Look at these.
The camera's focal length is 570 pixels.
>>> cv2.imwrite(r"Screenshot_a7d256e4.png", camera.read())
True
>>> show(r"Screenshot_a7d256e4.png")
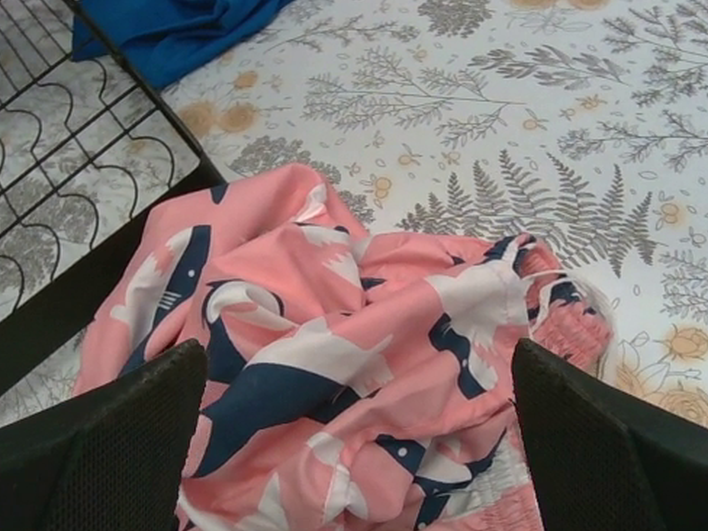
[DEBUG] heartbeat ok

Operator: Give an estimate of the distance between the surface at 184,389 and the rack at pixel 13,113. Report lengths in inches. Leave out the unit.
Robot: 18.9
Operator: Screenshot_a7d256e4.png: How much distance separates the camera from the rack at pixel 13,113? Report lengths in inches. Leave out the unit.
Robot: 19.8
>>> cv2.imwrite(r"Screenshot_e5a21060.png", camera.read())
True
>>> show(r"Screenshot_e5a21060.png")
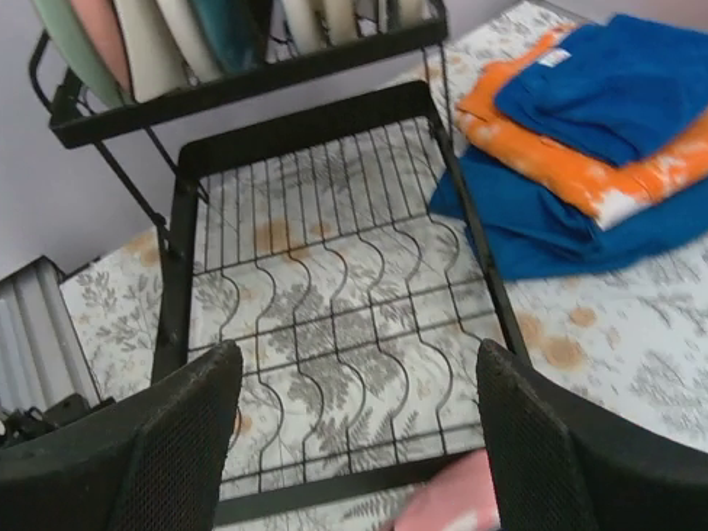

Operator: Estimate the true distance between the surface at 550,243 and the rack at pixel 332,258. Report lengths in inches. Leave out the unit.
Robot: 7.9
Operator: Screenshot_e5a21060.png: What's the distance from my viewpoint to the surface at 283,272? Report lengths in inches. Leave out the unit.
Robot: 22.1
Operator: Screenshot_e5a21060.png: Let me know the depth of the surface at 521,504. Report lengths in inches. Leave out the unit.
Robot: 4.2
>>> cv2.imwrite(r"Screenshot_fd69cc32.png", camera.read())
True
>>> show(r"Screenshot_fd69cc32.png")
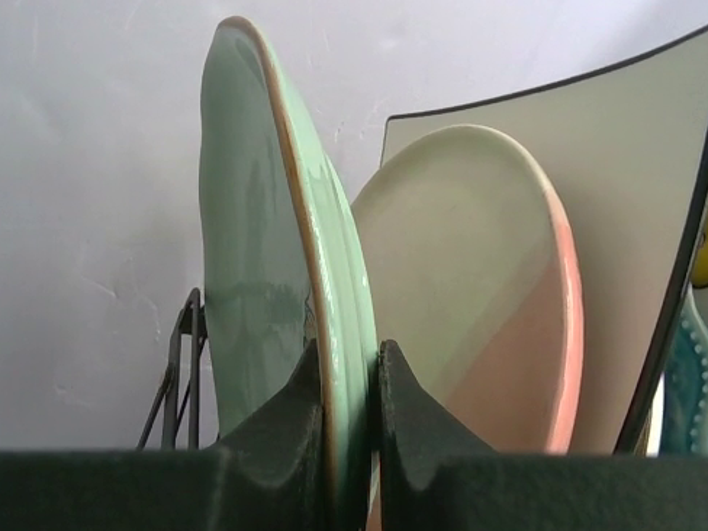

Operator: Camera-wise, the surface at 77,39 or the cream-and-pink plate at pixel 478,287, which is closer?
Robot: cream-and-pink plate at pixel 478,287
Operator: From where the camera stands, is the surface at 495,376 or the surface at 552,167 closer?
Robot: surface at 495,376
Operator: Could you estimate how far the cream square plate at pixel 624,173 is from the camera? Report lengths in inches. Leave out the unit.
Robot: 6.7
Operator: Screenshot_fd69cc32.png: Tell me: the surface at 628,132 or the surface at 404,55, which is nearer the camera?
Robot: surface at 628,132
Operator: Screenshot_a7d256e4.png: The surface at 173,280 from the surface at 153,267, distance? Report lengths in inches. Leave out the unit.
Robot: 0.5
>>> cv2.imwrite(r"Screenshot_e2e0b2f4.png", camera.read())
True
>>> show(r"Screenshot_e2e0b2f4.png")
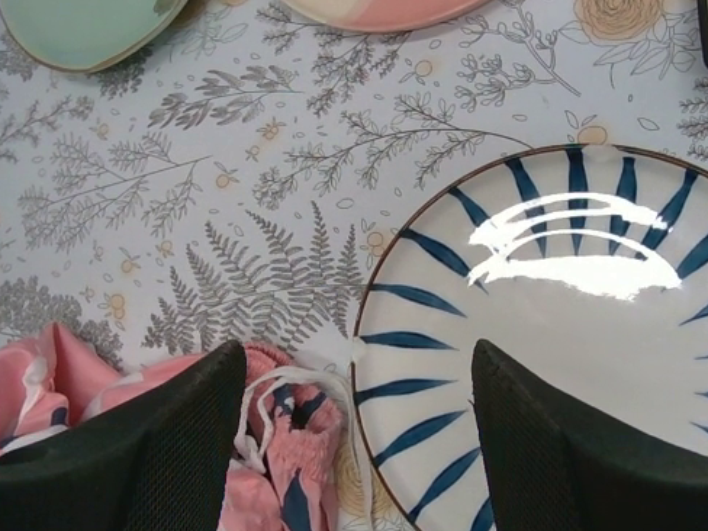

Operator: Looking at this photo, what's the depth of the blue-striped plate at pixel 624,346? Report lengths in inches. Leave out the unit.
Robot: 9.7
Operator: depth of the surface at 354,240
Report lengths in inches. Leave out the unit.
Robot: 12.1
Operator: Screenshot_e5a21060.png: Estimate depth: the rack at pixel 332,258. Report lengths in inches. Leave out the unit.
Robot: 21.8
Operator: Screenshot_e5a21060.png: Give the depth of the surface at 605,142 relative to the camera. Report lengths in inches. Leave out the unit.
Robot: 19.2
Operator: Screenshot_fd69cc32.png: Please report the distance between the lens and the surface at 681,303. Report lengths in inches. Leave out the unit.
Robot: 5.7
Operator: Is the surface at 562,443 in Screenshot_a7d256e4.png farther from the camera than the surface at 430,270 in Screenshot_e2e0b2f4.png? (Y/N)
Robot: N
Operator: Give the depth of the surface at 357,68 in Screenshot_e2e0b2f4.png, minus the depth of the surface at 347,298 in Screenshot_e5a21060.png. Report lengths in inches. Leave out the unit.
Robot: -7.9
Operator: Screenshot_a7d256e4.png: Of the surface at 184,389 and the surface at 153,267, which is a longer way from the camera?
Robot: surface at 153,267
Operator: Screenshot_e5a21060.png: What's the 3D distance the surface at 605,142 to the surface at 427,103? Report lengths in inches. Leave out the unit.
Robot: 7.7
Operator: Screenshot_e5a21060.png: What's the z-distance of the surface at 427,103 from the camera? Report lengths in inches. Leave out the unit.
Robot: 23.9
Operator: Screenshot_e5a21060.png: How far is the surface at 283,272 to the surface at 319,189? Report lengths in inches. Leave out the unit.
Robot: 4.7
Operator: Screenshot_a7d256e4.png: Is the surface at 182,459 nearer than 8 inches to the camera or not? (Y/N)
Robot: Y
